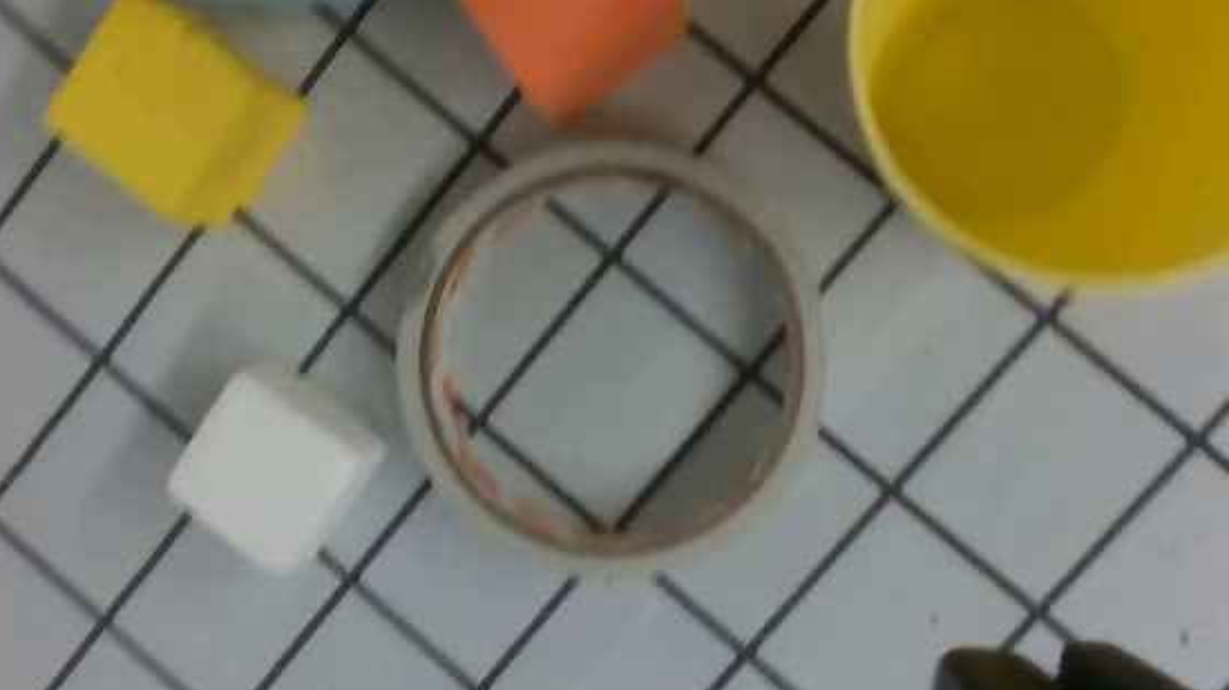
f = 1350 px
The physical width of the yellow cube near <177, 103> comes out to 4.6 cm.
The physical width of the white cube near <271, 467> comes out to 3.9 cm.
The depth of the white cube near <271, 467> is 29.9 cm.
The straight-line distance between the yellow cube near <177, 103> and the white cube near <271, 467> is 8.1 cm.
